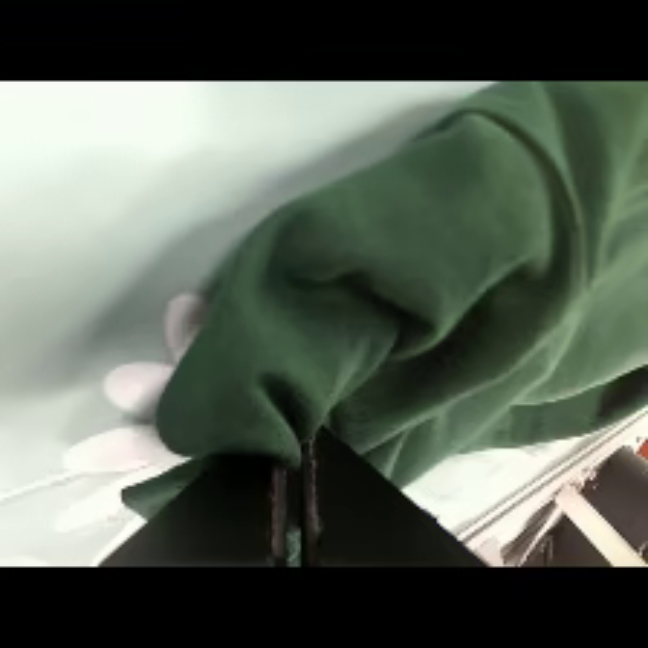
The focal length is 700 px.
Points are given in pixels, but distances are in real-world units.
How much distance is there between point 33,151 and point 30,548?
0.105 meters

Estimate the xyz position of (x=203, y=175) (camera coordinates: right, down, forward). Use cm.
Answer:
(-2.0, -3.2, 13.9)

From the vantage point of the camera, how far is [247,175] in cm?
14.7

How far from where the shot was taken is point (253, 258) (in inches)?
6.01

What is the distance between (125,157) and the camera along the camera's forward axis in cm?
12.5

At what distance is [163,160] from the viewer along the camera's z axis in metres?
0.131

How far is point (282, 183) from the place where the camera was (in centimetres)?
15.6

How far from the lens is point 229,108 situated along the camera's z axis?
0.134m

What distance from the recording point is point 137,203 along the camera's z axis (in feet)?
0.436

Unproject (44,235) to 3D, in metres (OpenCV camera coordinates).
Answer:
(-0.046, -0.018, 0.124)

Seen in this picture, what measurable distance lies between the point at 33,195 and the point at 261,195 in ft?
0.170

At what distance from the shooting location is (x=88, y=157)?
12.0 centimetres

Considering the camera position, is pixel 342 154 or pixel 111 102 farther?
pixel 342 154

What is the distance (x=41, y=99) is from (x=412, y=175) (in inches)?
3.43

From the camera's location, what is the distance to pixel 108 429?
0.165m

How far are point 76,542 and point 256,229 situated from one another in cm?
9.6

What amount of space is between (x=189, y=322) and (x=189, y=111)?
5.2cm

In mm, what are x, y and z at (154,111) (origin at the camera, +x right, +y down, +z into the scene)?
(-26, -40, 123)
